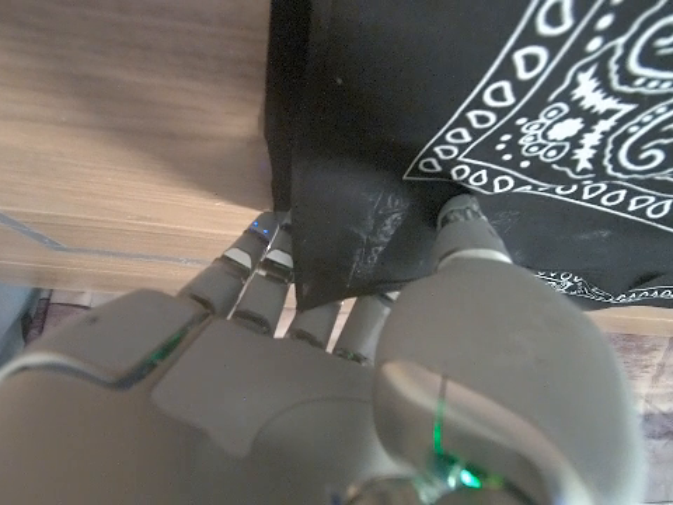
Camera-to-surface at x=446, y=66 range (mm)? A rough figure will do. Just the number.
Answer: 83
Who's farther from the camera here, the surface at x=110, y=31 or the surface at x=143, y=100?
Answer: surface at x=143, y=100
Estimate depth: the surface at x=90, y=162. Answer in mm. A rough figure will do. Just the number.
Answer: 151
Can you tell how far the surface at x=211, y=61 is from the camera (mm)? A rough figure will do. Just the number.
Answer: 100
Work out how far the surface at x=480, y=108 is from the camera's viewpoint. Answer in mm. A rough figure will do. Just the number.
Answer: 90
